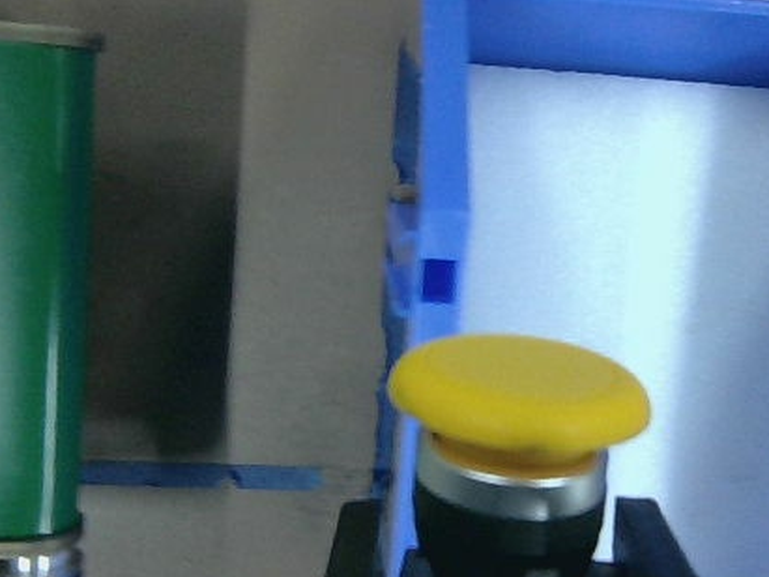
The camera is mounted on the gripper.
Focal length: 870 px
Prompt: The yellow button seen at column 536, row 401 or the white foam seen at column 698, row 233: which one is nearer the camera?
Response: The closer one is the yellow button.

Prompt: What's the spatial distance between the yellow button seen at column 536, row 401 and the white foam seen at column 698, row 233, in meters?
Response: That's roughly 0.204 m.

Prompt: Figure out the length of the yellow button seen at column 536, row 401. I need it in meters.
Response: 0.041 m.

